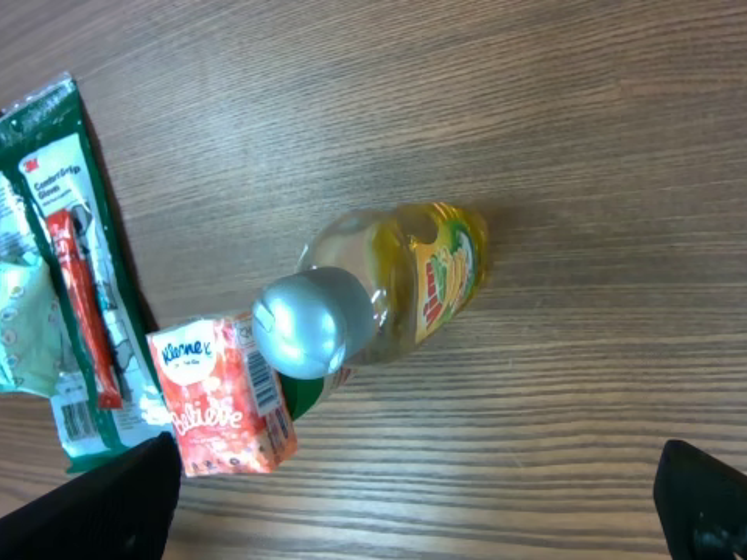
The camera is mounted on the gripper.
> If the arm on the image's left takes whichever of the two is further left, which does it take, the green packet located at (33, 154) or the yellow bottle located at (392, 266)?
the green packet
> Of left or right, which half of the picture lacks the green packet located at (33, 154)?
right
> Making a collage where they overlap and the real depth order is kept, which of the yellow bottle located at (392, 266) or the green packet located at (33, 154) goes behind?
the green packet
